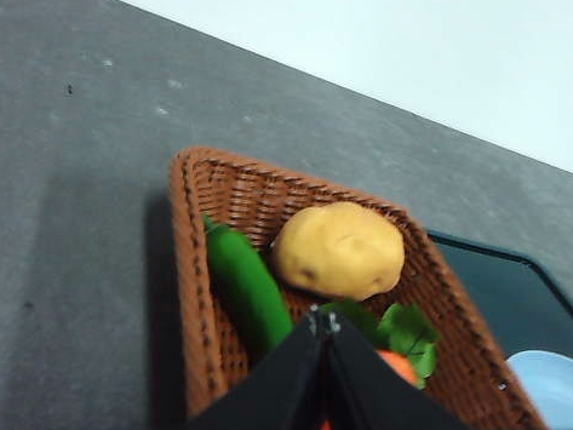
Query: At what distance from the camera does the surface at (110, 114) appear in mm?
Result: About 468 millimetres.
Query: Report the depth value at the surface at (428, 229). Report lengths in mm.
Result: About 543 millimetres.
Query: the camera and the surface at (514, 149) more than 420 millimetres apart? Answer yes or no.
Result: Yes.
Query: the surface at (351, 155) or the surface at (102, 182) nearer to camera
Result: The surface at (102, 182).
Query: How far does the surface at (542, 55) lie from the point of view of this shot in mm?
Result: About 880 millimetres.
